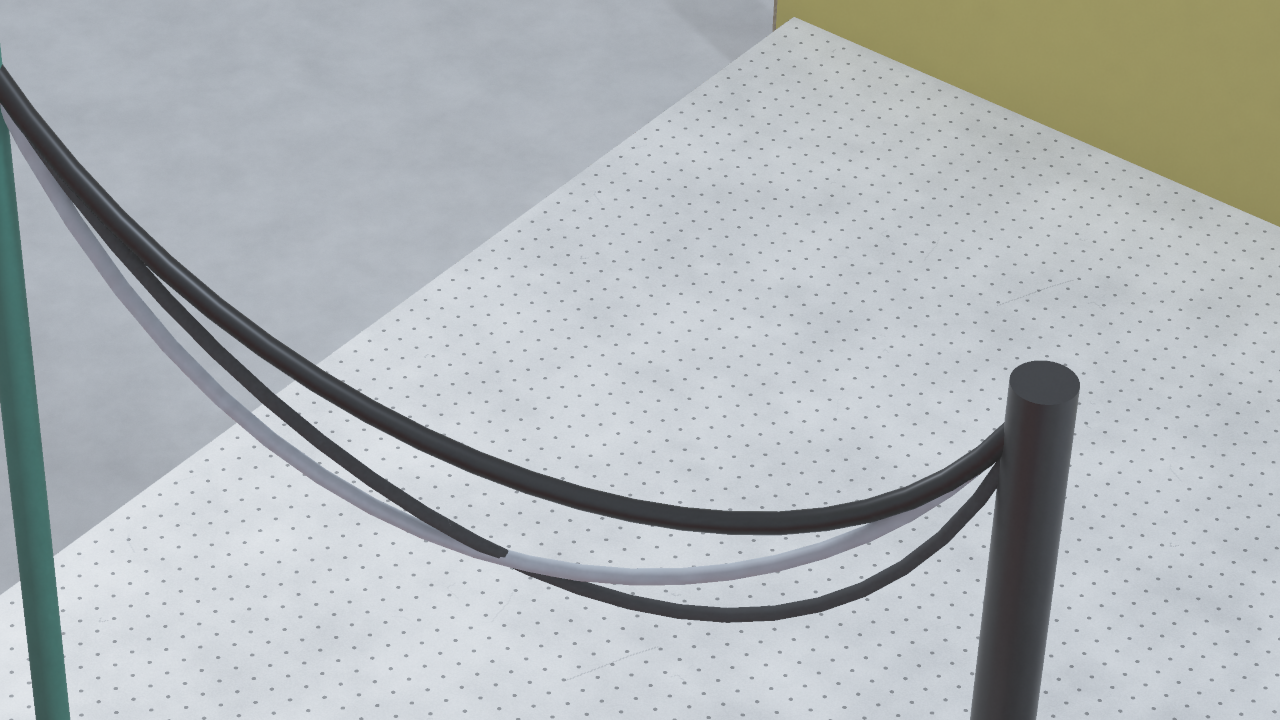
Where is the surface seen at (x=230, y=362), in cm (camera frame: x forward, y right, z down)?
(126.6, -14.5, 0.1)

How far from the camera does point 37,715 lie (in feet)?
4.56

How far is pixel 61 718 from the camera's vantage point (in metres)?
1.39

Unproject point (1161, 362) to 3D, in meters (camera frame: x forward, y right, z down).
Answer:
(1.780, 0.260, 0.001)

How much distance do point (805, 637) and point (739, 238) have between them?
302mm

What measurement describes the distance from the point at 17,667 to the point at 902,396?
1.490 ft

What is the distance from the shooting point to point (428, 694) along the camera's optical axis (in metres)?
1.58

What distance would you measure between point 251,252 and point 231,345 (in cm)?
12.3

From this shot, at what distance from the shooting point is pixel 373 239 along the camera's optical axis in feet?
9.68

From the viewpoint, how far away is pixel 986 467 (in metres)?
1.24

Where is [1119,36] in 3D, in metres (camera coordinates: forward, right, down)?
(1.876, 0.252, -0.170)

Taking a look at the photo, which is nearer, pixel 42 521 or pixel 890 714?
pixel 42 521

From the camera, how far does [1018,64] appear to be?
192.9 centimetres

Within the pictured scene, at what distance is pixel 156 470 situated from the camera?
2715 mm

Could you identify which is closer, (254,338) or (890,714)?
(254,338)

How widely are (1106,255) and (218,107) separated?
1394 millimetres

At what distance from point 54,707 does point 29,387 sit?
158mm

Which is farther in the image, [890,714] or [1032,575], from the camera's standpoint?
[890,714]

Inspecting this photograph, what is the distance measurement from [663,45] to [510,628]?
1.62 metres

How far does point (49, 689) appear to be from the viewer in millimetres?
1378

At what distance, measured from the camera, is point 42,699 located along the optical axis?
54.41 inches
